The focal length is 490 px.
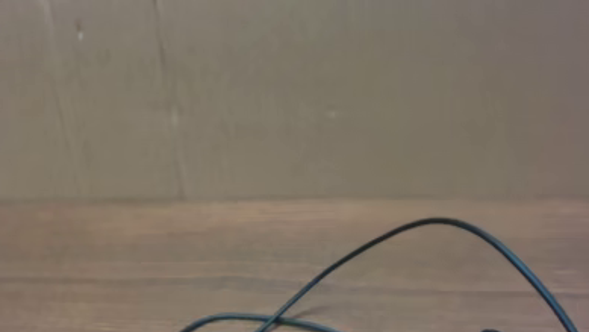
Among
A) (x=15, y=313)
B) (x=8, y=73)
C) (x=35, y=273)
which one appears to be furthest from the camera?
(x=8, y=73)

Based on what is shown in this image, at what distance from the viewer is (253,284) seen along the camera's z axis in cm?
49.2

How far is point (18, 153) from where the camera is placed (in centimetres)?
62.8

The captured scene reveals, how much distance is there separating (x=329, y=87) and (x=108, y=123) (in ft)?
0.92

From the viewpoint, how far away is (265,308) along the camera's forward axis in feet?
1.51

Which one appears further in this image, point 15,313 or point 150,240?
point 150,240

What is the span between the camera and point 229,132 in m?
0.60

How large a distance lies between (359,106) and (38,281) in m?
0.41

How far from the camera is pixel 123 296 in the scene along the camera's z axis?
0.48 meters

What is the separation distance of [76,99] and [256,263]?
308 millimetres

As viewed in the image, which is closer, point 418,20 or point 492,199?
point 418,20

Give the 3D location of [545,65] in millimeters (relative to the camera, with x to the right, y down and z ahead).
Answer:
(265, -106, 561)

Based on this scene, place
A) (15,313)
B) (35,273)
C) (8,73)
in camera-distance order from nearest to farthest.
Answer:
1. (15,313)
2. (35,273)
3. (8,73)

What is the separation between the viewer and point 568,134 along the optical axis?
1.942 feet

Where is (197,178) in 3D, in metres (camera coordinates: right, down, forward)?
(-0.128, 0.016, 0.632)

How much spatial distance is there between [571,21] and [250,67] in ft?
1.10

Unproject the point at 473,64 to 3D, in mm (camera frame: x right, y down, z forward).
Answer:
(191, -110, 562)

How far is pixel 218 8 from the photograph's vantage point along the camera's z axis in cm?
54.4

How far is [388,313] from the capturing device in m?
0.45

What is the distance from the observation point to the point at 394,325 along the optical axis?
440 millimetres

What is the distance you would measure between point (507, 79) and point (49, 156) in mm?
570

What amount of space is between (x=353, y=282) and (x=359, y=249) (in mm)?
49

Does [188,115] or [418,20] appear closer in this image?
[418,20]
